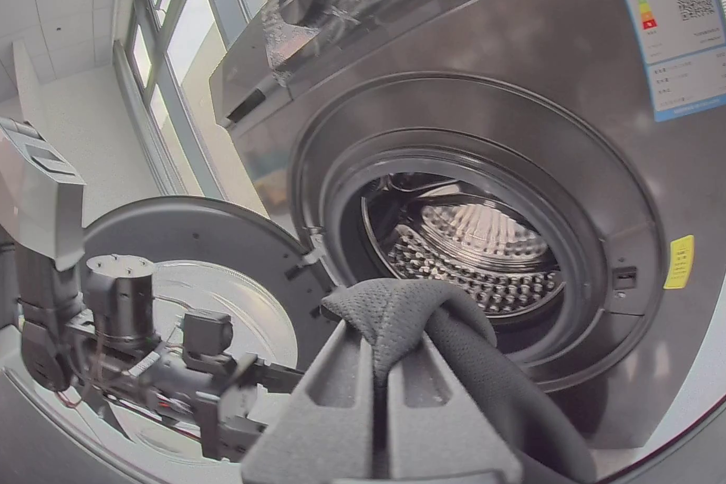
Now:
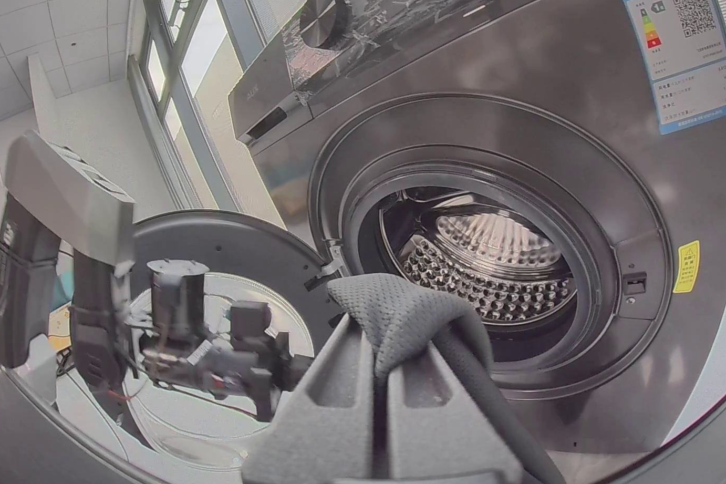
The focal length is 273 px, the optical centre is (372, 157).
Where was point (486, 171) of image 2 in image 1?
[472, 157]
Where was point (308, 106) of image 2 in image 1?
[287, 87]
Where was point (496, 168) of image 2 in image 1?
[483, 154]
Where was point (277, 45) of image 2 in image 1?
[256, 24]
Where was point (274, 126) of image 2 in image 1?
[253, 109]
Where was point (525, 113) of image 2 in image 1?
[512, 95]
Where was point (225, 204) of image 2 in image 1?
[209, 193]
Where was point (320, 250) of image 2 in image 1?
[301, 239]
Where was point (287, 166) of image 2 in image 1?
[272, 154]
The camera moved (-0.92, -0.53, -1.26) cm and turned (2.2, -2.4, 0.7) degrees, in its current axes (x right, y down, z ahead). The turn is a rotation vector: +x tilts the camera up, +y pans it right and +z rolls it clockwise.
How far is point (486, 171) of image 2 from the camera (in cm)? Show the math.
Same point in image 1: (472, 157)
Lens distortion: small
Corrected for the turn = (472, 157) rotated by (-2.2, 2.4, -0.7) degrees = (485, 166)
Shift in y = 166 − 171 = -5 px, too small to triangulate
Depth by eye ≈ 23.0 cm
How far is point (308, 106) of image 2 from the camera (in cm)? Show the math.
Same point in image 1: (287, 87)
Lens distortion: small
Corrected for the turn = (287, 87) rotated by (-2.2, 2.4, -0.7) degrees = (299, 100)
Shift in x = 299 − 308 = -9 px, too small to triangulate
Depth by eye ≈ 32.0 cm
